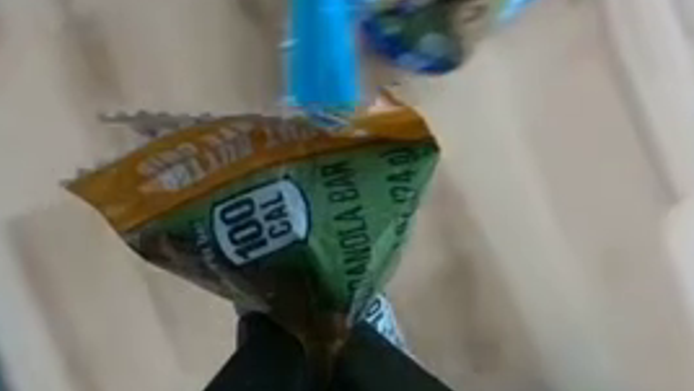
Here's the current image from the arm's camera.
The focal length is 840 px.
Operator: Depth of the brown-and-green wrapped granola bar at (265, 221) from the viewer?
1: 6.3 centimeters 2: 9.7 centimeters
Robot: 2: 9.7 centimeters
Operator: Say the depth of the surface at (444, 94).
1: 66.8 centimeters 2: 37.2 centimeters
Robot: 2: 37.2 centimeters
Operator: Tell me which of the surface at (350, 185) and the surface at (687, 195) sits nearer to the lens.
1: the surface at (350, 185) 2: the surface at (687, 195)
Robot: 1: the surface at (350, 185)
